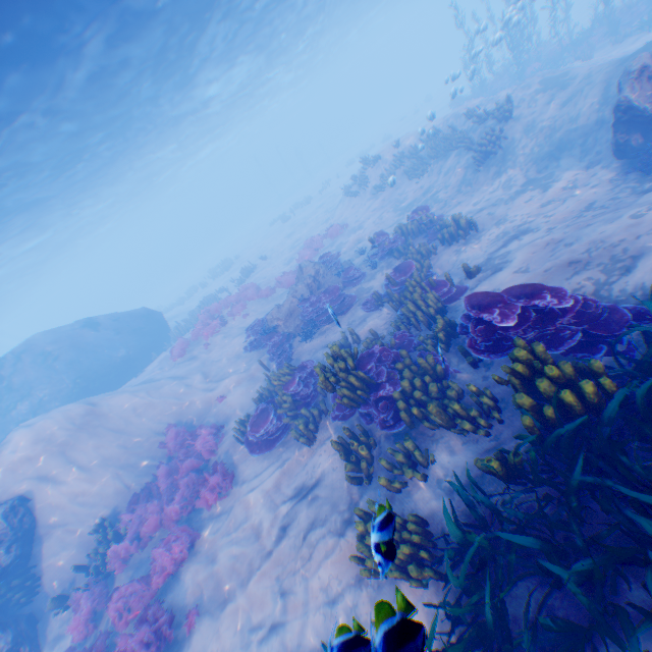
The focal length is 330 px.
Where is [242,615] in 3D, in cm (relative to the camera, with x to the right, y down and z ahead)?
(-163, 571, 642)

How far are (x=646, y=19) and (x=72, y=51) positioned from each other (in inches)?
1076

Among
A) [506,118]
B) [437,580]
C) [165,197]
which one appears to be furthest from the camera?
[165,197]

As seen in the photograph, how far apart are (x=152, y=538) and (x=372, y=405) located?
26.7ft

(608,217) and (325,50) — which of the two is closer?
(608,217)

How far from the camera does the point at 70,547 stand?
33.1 feet

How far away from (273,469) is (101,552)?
6.04 metres

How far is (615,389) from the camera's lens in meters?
3.94

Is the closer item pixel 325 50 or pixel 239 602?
pixel 239 602

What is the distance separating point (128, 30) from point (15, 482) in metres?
17.1

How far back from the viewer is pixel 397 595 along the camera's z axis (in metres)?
2.04

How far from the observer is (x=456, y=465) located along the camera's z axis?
5.39 m

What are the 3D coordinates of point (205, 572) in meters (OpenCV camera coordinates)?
(-2.84, 5.79, 7.68)

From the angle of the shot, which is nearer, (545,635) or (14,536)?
(545,635)

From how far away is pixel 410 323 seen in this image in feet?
30.8

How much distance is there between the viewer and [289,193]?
61938 millimetres

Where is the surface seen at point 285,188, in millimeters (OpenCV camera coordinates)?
(-9173, -31234, 74312)

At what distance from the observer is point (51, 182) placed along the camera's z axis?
20.8 meters

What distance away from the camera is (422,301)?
8680 mm

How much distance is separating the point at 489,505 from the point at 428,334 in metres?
4.45

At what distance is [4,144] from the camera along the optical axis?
1391cm

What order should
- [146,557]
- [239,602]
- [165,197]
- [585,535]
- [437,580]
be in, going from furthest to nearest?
[165,197]
[146,557]
[239,602]
[437,580]
[585,535]

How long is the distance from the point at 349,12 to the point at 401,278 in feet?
132
